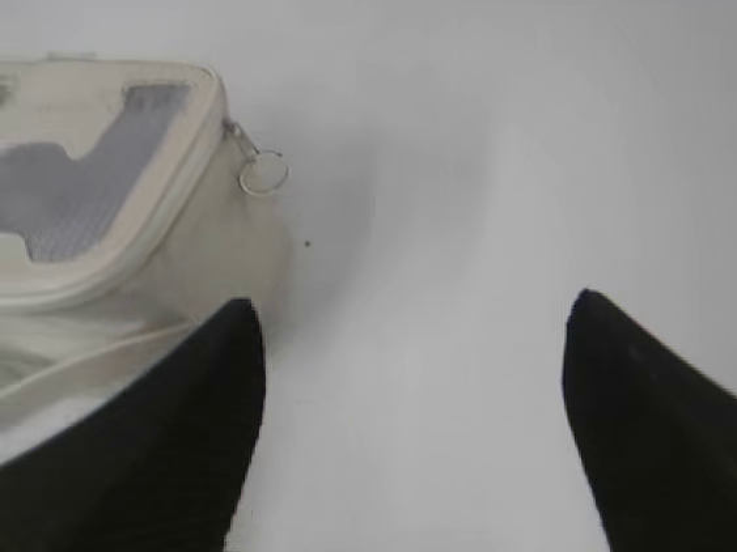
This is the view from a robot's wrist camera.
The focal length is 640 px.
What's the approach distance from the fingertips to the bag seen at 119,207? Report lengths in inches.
Approx. 6.4 inches.
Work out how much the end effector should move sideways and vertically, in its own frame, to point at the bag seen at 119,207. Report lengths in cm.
It's 12.7 centimeters to the left and 4.1 centimeters down in the gripper's frame.
